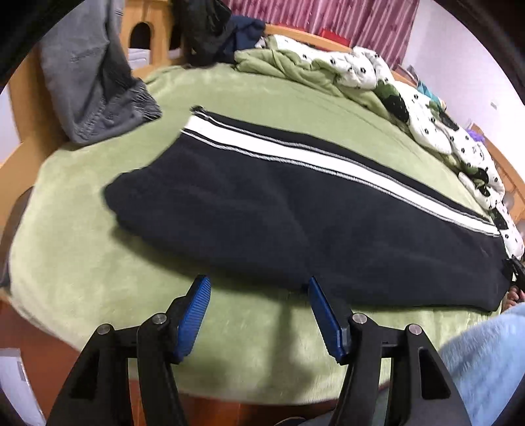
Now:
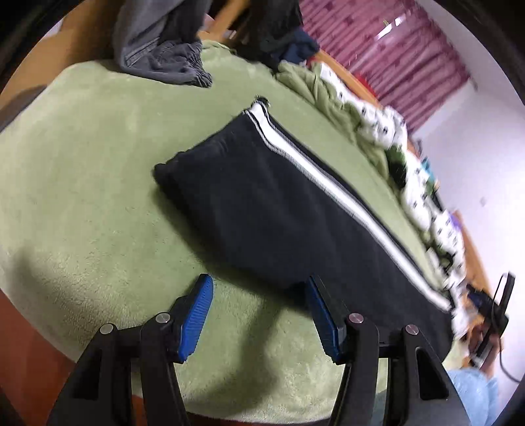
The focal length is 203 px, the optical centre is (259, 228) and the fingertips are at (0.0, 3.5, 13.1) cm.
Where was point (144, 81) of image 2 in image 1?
[101, 144]
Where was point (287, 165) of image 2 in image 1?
[239, 157]
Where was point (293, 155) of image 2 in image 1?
[246, 144]
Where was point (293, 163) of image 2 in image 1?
[245, 153]
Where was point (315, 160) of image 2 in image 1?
[278, 137]
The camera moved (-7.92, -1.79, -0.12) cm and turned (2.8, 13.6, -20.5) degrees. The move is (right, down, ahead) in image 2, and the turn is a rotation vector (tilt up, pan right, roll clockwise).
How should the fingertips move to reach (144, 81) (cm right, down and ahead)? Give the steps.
Same point in image 1: (101, 144)
Lens distortion: too large to triangulate
Estimated depth ≈ 15.9 cm
Right of the camera ≈ -13.3 cm
Down from the camera ≈ -17.1 cm
From the fingertips = (right, down, depth) − fingertips = (-13.3, -17.1, 15.9) − (0.0, 3.5, 13.1) = (-13.3, -20.6, 2.8) cm
Would the fingertips close on that exact spot? no
